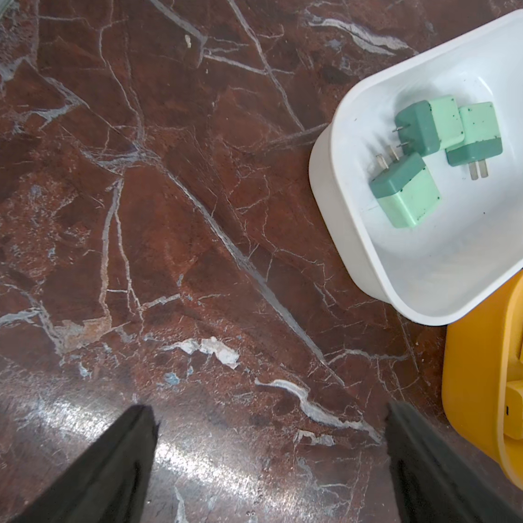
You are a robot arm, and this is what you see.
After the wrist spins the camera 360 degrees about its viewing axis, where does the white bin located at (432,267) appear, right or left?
right
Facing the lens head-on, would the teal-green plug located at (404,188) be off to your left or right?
left
